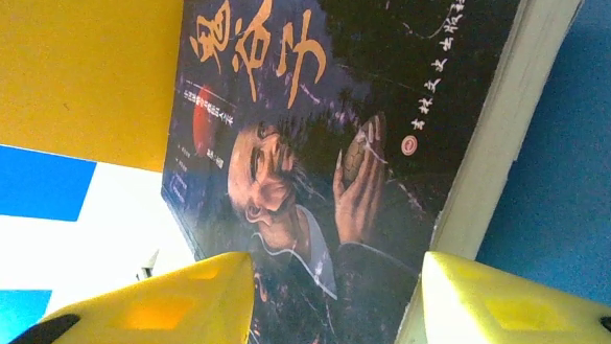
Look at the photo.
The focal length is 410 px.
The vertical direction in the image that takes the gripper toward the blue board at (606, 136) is up.
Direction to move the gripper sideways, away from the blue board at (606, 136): left.
